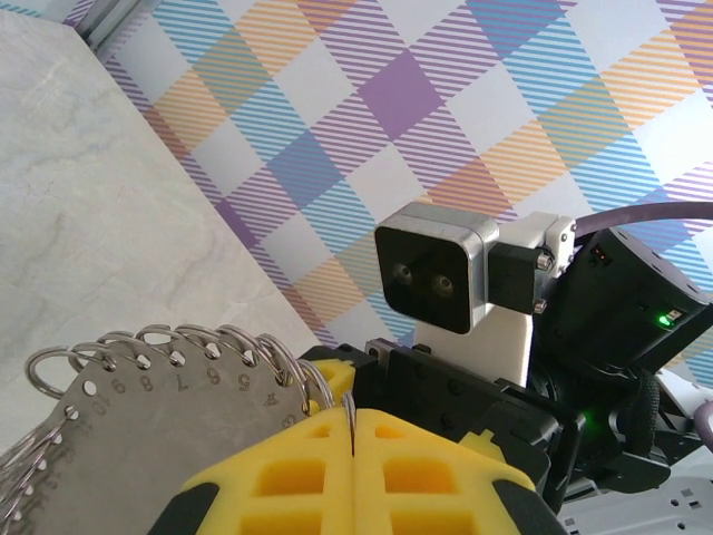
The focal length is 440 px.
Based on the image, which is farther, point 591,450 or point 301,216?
point 301,216

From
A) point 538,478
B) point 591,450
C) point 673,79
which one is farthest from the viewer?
point 673,79

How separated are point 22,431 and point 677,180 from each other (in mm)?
754

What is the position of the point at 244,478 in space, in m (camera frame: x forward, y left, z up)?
(0.065, 0.016, -0.031)

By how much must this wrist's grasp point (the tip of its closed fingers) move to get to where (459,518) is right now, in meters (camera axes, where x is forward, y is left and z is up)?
(-0.034, -0.014, 0.001)

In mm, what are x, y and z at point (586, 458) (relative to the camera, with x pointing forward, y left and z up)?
(235, -128, -103)

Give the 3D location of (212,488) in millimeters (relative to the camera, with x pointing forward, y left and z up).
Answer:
(62, 20, -32)

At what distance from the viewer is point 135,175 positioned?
51.4 cm

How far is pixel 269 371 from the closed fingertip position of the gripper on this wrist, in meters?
0.045

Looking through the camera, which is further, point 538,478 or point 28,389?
point 28,389

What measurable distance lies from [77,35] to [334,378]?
0.645 meters

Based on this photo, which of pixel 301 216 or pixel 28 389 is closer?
pixel 28 389

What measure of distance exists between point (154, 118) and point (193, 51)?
0.120 meters

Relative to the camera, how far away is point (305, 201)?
0.679 metres

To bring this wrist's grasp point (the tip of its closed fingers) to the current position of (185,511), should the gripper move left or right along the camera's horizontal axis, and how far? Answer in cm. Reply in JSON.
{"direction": "left", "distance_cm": 2.3}

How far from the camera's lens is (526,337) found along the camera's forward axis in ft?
0.544

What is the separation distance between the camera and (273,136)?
25.78 inches

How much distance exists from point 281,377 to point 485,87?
571 millimetres

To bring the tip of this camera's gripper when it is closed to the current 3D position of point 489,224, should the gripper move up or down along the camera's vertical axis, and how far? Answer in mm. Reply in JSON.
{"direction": "up", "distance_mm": 51}

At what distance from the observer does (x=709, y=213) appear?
18.1cm

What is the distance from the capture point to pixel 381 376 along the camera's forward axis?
0.627ft

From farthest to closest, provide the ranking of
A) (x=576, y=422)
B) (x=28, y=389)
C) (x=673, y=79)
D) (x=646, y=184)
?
(x=646, y=184)
(x=673, y=79)
(x=28, y=389)
(x=576, y=422)

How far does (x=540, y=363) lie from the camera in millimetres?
224

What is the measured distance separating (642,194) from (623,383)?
49.2cm

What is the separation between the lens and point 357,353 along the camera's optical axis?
0.195 metres

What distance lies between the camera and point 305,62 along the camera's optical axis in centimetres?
61.4

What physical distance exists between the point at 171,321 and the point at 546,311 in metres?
0.353
